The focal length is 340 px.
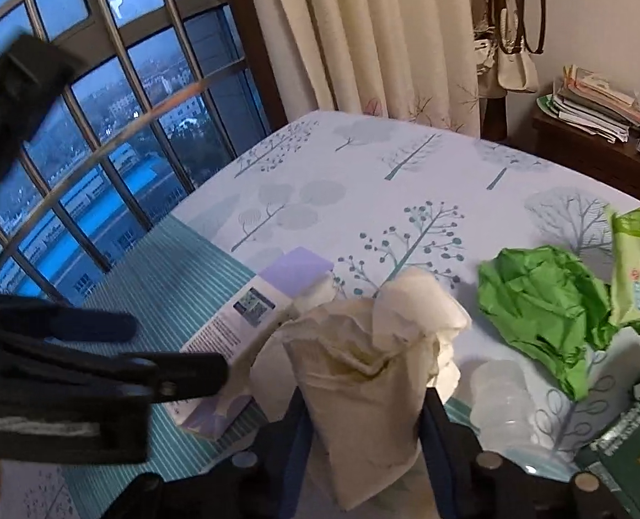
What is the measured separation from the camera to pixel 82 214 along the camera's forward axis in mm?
508

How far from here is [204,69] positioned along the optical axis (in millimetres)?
568

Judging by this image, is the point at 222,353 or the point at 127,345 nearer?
the point at 222,353

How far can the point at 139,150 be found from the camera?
1.799 feet

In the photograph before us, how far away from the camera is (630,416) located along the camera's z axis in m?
0.079

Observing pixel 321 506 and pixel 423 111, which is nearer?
pixel 321 506

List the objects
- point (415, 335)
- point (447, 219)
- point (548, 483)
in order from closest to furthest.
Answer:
point (548, 483), point (415, 335), point (447, 219)

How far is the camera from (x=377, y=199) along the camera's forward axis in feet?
0.850

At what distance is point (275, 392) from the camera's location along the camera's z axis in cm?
12.4

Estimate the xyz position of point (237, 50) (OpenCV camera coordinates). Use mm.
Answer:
(-184, -441, 595)

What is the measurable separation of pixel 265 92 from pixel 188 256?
0.498 meters

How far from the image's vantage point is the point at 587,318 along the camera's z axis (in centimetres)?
11.4

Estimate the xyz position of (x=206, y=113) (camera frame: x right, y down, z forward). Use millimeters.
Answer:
(-234, -300, 617)

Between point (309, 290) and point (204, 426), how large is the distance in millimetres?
86

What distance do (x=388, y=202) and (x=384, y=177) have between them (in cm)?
3.6

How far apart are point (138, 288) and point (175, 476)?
0.176 metres

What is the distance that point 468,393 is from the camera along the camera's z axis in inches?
5.54

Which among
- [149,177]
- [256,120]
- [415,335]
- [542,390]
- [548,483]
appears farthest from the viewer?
[256,120]

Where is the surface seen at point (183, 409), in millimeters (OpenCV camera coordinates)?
(-67, 68, 139)

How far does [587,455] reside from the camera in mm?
85

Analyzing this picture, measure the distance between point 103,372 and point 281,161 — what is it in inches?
11.65

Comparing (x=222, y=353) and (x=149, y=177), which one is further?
(x=149, y=177)

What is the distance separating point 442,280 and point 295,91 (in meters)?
0.490
